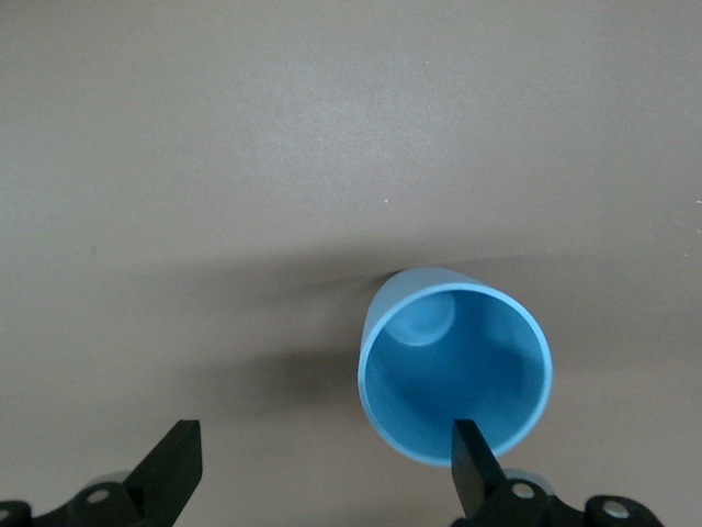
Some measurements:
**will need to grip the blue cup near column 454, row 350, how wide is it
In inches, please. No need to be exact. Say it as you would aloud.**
three inches

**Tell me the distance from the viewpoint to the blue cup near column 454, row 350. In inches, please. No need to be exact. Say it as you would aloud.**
ten inches

